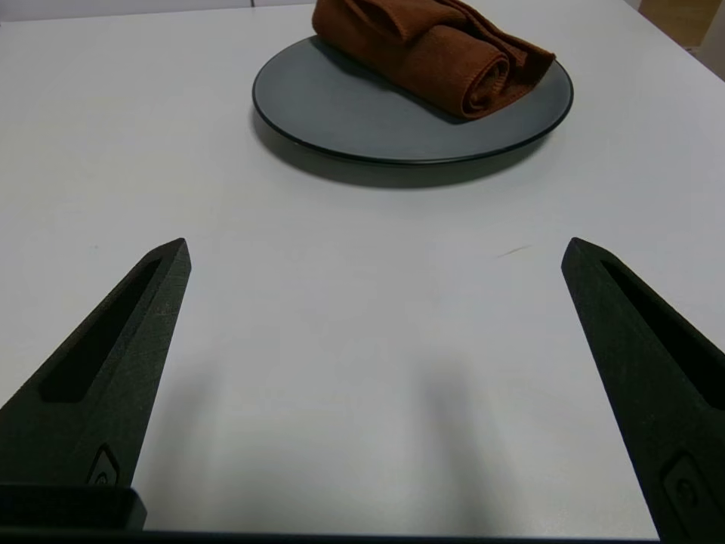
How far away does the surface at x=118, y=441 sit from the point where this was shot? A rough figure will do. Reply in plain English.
Around 8 centimetres.

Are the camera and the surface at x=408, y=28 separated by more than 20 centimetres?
yes

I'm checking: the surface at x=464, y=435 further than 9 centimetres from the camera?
yes

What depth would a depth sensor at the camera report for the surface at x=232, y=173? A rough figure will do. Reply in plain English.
33 centimetres from the camera.

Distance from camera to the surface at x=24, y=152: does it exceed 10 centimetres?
yes

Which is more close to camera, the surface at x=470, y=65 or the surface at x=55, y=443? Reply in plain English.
The surface at x=55, y=443, it seems.

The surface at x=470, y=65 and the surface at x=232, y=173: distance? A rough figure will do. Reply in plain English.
I'd say 18 centimetres.

